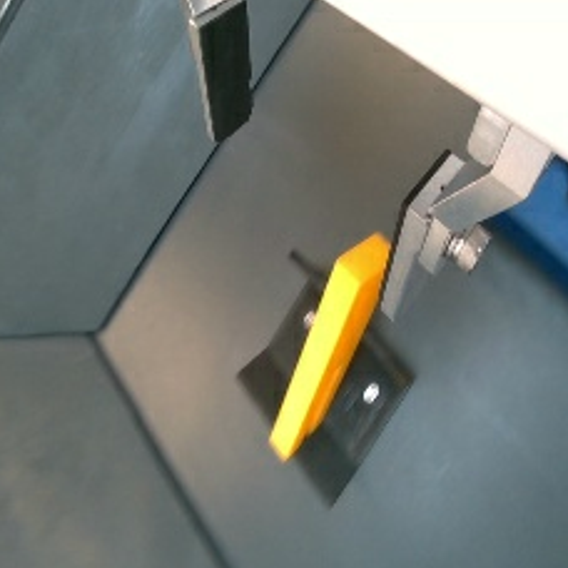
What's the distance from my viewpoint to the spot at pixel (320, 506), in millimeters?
360
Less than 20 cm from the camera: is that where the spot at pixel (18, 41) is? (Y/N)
N
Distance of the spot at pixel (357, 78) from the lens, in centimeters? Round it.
39
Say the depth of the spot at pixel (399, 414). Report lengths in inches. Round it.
14
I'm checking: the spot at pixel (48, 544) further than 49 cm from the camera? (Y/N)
N
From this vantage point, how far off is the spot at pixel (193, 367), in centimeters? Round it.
42
